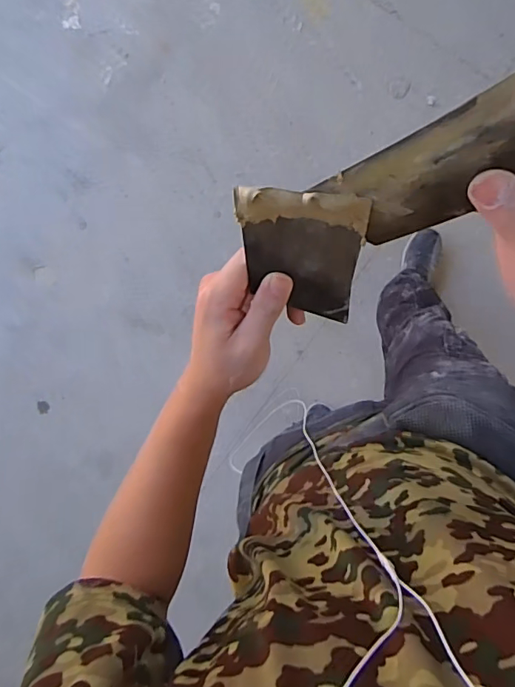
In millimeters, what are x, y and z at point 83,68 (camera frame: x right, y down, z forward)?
(-498, -785, 1429)

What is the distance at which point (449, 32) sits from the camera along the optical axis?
1.275m

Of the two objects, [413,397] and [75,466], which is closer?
[413,397]

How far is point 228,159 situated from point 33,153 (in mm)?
582

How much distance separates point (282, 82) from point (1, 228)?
940 millimetres

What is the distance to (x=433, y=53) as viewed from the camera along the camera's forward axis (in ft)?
4.214

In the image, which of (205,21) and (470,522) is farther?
(205,21)

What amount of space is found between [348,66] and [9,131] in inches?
38.74

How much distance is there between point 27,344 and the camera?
5.080ft

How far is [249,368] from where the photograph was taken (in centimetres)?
37.8

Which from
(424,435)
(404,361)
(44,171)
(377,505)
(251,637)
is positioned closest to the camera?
(251,637)

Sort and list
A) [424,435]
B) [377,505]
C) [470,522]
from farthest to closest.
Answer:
1. [424,435]
2. [377,505]
3. [470,522]

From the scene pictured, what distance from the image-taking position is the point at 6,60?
1.457 metres

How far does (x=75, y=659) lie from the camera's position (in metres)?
0.328

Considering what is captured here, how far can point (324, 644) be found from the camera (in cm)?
28.8

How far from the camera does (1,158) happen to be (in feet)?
4.869

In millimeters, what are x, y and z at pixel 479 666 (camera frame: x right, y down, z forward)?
(120, 175, 271)

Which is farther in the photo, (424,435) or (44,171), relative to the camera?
(44,171)

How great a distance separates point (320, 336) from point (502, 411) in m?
0.888

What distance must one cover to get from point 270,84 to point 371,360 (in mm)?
808

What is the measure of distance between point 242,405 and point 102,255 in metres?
0.616

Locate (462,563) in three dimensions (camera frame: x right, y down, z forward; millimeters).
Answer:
(136, 146, 333)

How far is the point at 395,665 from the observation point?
0.271 m
